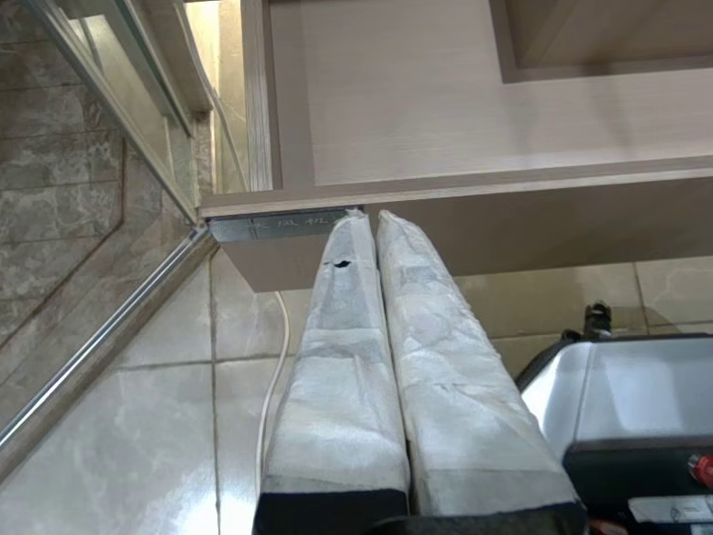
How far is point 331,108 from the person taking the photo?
55.2 cm

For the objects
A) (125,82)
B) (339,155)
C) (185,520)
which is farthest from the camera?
(185,520)

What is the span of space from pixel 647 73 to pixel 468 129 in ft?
0.620

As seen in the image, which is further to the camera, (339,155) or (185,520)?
(185,520)

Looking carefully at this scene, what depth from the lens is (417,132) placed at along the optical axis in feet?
1.819

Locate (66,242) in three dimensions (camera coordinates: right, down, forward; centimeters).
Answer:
(-35.9, -3.0, 70.0)

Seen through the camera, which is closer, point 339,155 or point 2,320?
point 339,155

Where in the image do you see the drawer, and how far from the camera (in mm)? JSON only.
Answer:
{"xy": [558, 181], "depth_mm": 356}

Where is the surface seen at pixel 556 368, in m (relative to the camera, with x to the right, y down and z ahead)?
(0.171, 0.088, 0.531)

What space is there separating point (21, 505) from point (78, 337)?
19.3cm

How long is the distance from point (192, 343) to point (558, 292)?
1.512 ft

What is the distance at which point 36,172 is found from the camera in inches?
28.37

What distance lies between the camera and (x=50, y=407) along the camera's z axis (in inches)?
25.32

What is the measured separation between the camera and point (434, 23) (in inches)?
22.92

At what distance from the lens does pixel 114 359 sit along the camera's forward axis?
26.91 inches

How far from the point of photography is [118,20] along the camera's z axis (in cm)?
47.6

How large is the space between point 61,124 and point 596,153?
0.638 meters

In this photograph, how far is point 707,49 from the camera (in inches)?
22.73
